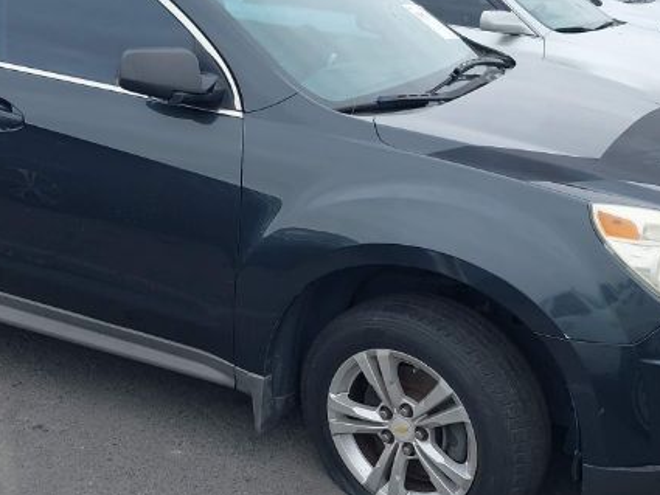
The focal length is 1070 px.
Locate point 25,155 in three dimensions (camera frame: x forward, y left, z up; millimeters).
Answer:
(3588, 1047, 315)

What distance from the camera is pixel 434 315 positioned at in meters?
3.14

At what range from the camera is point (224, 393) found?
4180 millimetres

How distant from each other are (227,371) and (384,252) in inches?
29.8

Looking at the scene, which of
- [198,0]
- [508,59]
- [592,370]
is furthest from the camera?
[508,59]

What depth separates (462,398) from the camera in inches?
122

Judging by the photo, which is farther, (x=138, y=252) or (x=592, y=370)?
(x=138, y=252)

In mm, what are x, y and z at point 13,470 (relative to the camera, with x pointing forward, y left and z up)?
(3562, 1073, -758)

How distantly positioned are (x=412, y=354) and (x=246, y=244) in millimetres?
615

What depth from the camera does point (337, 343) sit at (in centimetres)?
328

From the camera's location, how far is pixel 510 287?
2949 mm

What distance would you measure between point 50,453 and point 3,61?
1393mm

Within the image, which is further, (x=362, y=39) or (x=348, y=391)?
(x=362, y=39)

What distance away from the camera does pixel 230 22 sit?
345 cm

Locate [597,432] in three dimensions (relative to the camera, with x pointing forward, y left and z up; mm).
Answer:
(2997, -725, -503)

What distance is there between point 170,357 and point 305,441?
61 cm

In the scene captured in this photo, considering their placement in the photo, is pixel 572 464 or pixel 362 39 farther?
pixel 362 39

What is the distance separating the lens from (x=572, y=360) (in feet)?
9.68

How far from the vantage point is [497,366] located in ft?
10.0

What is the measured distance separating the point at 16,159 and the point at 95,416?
1.02 meters

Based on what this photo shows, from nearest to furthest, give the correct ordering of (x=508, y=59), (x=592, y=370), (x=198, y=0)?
(x=592, y=370) → (x=198, y=0) → (x=508, y=59)

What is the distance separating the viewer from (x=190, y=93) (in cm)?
328

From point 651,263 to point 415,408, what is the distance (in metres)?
0.80
